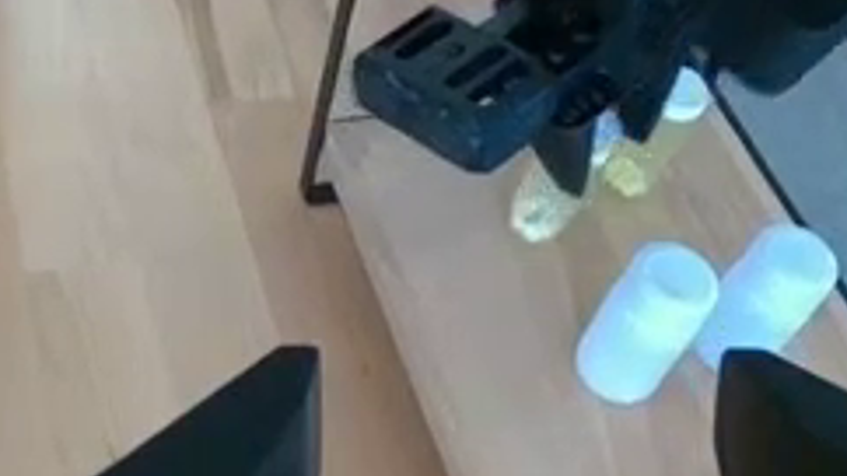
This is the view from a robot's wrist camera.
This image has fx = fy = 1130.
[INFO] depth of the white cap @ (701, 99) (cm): 45.6
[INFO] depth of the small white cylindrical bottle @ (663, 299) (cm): 38.8
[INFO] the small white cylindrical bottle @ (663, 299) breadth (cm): 3.3
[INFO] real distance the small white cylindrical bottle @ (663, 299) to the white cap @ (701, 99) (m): 0.106
